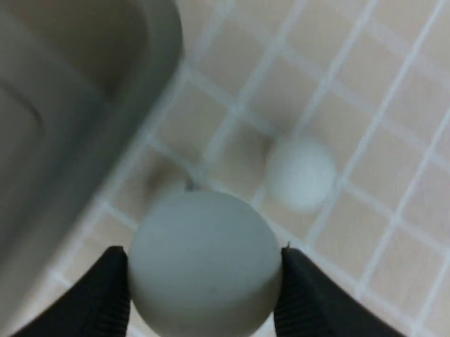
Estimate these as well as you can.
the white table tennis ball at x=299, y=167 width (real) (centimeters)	4.4
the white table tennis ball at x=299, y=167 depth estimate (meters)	0.251
